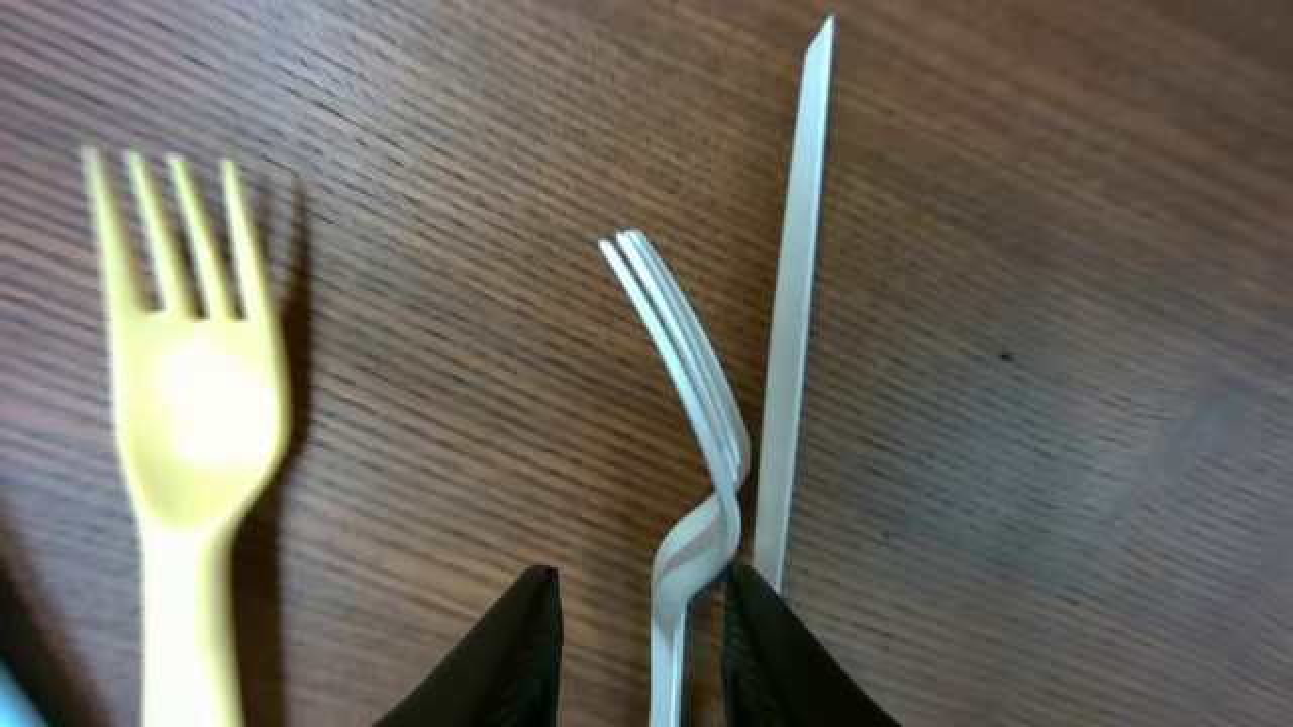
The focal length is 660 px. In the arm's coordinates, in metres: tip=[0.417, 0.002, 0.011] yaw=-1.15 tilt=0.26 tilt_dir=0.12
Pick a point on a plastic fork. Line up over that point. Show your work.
Plastic fork: pixel (199, 364)
Going straight down, the gripper lands at: (632, 527)
Error right in the image ~ -0.068 m
Error up in the image ~ 0.032 m
Image right, in the arm's axes = (cos(yaw), sin(yaw)) = (cos(-1.15), sin(-1.15)) = (0.408, -0.913)
Image up, in the arm's axes = (-sin(yaw), cos(yaw)) = (0.913, 0.408)
Move = error right * image right + error up * image up = -0.068 * (0.408, -0.913) + 0.032 * (0.913, 0.408) = (0.001, 0.075) m
Target = tip + move = (0.417, 0.002) + (0.001, 0.075) = (0.418, 0.077) m
Length of the move = sqrt(0.001**2 + 0.075**2) = 0.075 m
Lined up to begin with (within 0.02 m)? 0.075 >= 0.02, so no
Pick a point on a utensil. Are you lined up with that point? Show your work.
Utensil: pixel (792, 301)
Going straight down, the gripper lands at: (632, 527)
Error right in the image ~ 0.026 m
Error up in the image ~ 0.041 m
Image right, in the arm's axes = (cos(yaw), sin(yaw)) = (cos(-1.15), sin(-1.15)) = (0.408, -0.913)
Image up, in the arm's axes = (-sin(yaw), cos(yaw)) = (0.913, 0.408)
Move = error right * image right + error up * image up = 0.026 * (0.408, -0.913) + 0.041 * (0.913, 0.408) = (0.048, -0.007) m
Target = tip + move = (0.417, 0.002) + (0.048, -0.007) = (0.465, -0.005) m
Length of the move = sqrt(0.048**2 + (-0.007)**2) = 0.049 m
Lined up (within 0.02 m)? 0.049 >= 0.02, so no
